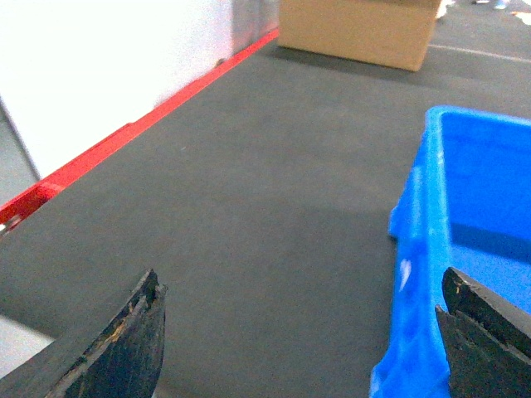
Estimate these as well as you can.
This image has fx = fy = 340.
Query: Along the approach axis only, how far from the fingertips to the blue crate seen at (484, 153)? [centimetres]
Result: 29.5 cm ahead.
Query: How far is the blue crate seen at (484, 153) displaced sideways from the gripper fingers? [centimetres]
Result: Roughly 24.3 cm to the right.
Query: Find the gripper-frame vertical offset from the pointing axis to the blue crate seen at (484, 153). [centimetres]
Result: Go 7.6 cm down.
